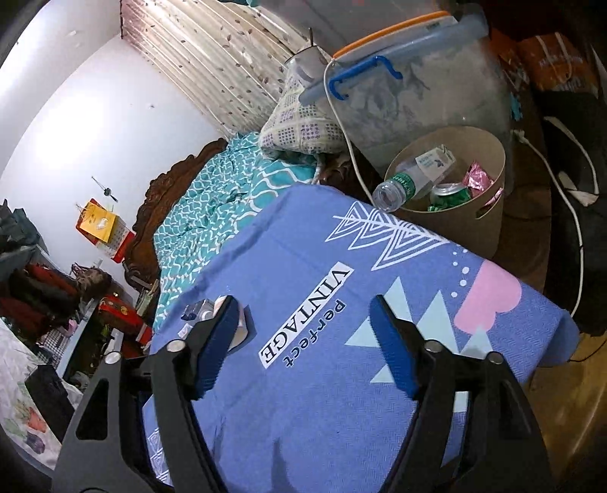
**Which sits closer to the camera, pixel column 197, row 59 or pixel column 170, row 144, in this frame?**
Pixel column 197, row 59 sits closer.

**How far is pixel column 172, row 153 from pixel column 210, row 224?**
~4.9 feet

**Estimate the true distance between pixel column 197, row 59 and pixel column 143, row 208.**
Roughly 5.0 feet.

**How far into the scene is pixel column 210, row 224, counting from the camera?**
3.9 feet.

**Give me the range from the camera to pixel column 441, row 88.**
Roughly 0.9 feet.

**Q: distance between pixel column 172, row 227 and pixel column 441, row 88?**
7.0 feet

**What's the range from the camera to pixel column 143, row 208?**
Its depth is about 6.4 feet.

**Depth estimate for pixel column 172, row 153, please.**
The depth is 6.7 feet.

